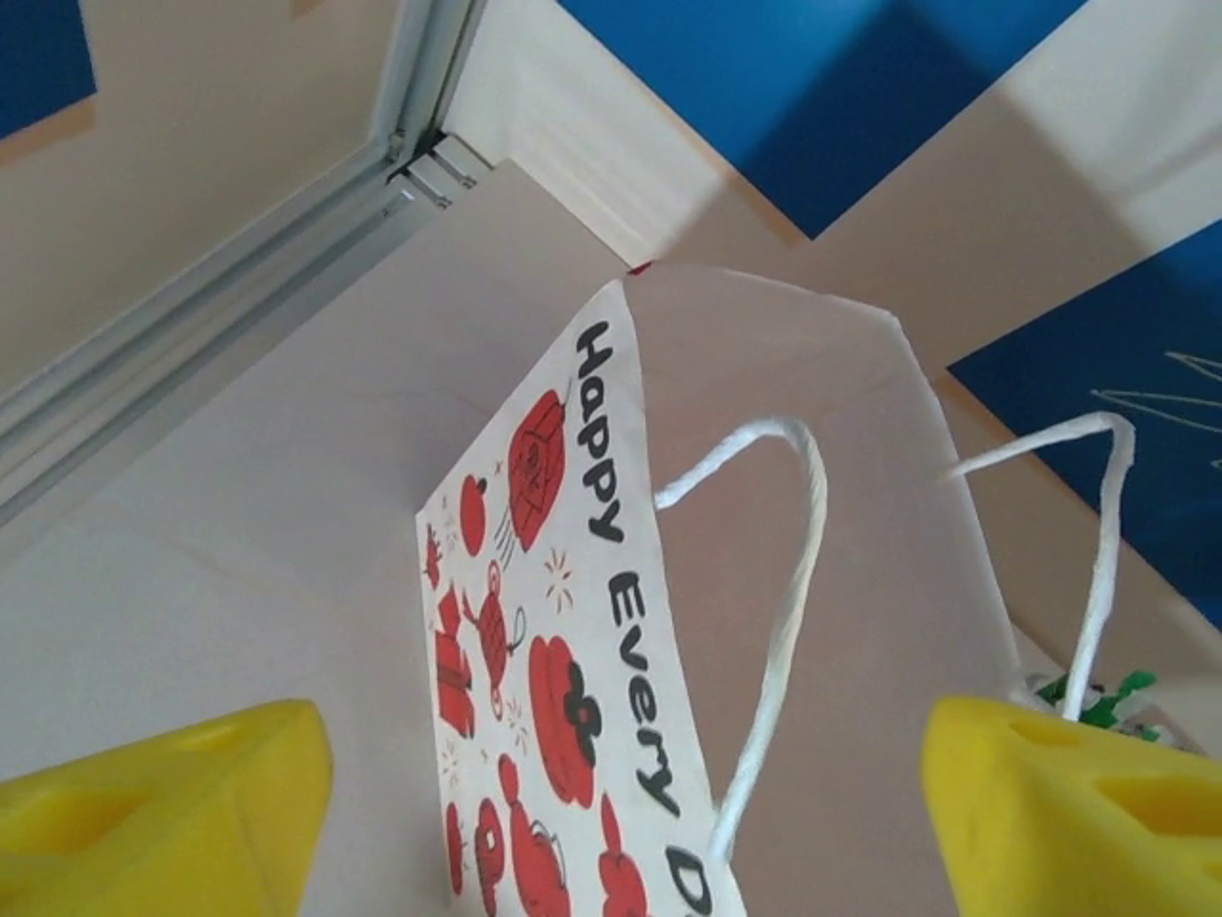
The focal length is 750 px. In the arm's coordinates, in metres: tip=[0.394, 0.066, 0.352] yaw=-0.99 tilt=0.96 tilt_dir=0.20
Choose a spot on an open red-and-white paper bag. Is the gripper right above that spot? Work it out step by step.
Open red-and-white paper bag: pixel (556, 633)
Going straight down, the gripper lands at: (302, 776)
Error right in the image ≈ 0.050 m
Error up in the image ≈ 0.041 m
Image right, in the arm's axes = (cos(yaw), sin(yaw)) = (cos(-0.99), sin(-0.99)) = (0.549, -0.836)
Image up, in the arm's axes = (-sin(yaw), cos(yaw)) = (0.836, 0.549)
Move = error right * image right + error up * image up = 0.050 * (0.549, -0.836) + 0.041 * (0.836, 0.549) = (0.062, -0.019) m
New position = tip + move = (0.394, 0.066) + (0.062, -0.019) = (0.456, 0.047) m
Distance to move = sqrt(0.062^2 + (-0.019)^2) = 0.065 m
Lined up (within 0.02 m)? 0.065 >= 0.02, so no
